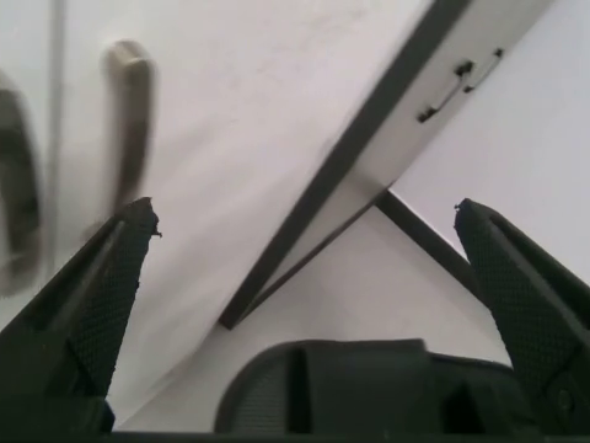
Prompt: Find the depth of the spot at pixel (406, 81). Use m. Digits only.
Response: 0.398

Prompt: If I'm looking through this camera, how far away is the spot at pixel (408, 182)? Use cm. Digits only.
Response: 100.1

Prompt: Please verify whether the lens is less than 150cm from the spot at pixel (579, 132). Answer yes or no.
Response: Yes.

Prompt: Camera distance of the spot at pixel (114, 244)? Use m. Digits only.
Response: 0.102

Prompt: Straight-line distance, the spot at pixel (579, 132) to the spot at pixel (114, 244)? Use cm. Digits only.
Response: 92.4

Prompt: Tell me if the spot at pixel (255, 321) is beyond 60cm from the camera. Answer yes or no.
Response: Yes.

